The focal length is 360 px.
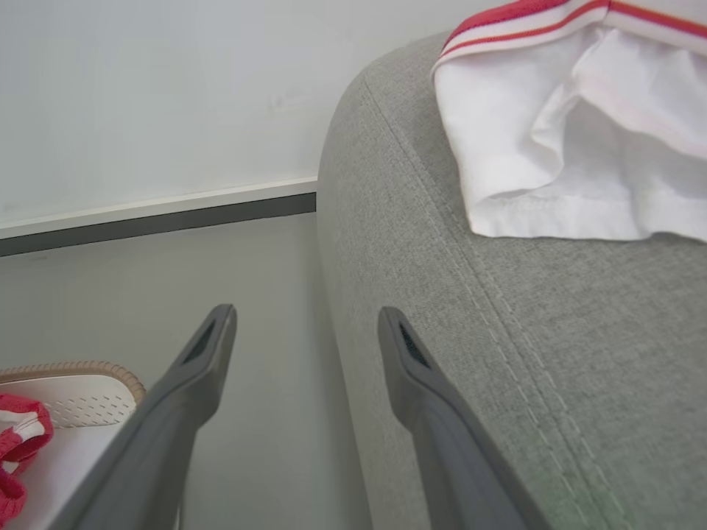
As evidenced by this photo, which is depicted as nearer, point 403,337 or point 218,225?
point 403,337

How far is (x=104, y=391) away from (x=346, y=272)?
0.891 feet

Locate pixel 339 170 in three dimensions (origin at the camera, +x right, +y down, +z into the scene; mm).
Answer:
(-10, -66, 256)

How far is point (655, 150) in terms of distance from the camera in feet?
0.413

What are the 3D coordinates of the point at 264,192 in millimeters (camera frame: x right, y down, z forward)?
(-155, -126, 620)

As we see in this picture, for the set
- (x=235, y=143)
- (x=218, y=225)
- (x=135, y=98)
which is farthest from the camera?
(x=218, y=225)

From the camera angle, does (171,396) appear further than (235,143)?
No

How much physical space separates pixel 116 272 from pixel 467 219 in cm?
61.0

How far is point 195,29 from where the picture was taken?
1.469 feet

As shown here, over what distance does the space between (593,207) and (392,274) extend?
0.260 feet

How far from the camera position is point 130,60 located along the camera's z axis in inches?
17.75

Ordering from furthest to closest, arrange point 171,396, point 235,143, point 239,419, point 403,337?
point 235,143
point 239,419
point 403,337
point 171,396

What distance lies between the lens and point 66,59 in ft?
1.409

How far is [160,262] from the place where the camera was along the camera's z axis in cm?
58.7

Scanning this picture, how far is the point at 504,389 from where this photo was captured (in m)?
0.116

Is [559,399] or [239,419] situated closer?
[559,399]

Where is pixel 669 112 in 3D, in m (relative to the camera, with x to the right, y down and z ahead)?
(0.106, -0.051, 0.131)

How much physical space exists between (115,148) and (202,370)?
58.8cm

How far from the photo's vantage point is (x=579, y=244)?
12.9 cm

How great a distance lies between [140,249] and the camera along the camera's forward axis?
607 mm

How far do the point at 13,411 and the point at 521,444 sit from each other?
41.7cm

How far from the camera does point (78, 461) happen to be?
1.036ft

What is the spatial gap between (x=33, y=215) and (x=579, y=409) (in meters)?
0.776
